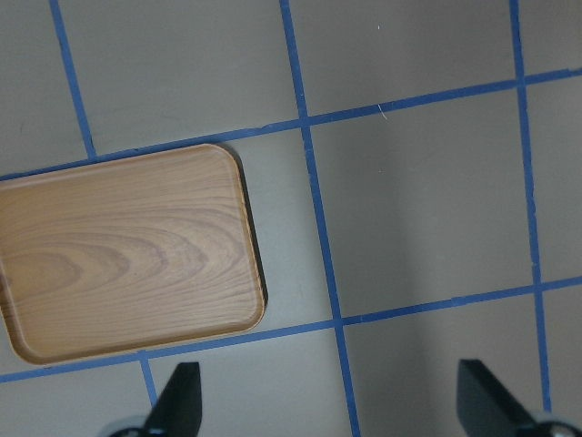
What about the wooden tray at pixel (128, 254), within 20 cm of the jaw tips? True or false?
False

